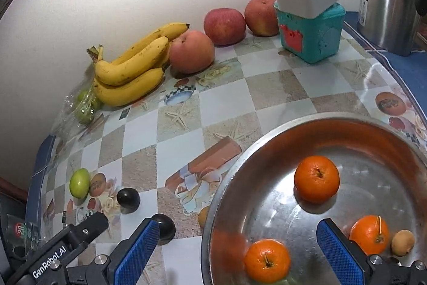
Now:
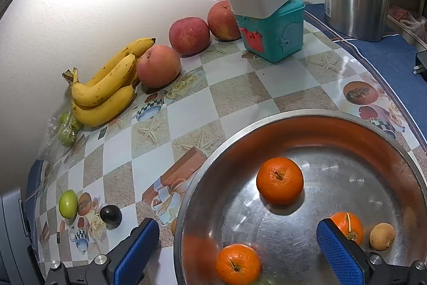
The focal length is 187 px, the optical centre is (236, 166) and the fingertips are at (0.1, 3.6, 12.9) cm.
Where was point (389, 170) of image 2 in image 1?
[413, 181]
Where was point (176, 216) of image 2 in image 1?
[206, 206]
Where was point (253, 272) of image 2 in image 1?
[283, 268]
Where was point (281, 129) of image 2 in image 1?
[319, 128]
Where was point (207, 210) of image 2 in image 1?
[239, 202]
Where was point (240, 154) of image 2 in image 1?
[277, 149]
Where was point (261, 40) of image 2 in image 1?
[301, 40]
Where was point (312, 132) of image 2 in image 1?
[348, 135]
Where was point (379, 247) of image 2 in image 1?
[399, 252]
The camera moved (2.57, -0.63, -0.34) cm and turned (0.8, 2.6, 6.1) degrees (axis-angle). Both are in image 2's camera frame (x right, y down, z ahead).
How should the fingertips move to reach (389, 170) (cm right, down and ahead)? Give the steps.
In image 1: (413, 181)
Lens distortion: too large to triangulate
Depth ≈ 13.5 cm
Right of the camera ≈ 14.6 cm
Down from the camera ≈ 0.4 cm
Offset = (right, down, depth) − fingertips = (14.6, 0.4, 13.5) − (0.1, 3.6, 12.9) = (14.5, -3.2, 0.6) cm
Between the fingers? no
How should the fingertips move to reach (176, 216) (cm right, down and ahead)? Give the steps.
In image 1: (206, 206)
Lens distortion: too large to triangulate
Depth ≈ 18.7 cm
Right of the camera ≈ -6.4 cm
Down from the camera ≈ 5.3 cm
Offset = (right, down, depth) − fingertips = (-6.4, 5.3, 18.7) − (0.1, 3.6, 12.9) = (-6.5, 1.7, 5.8) cm
Between the fingers? no
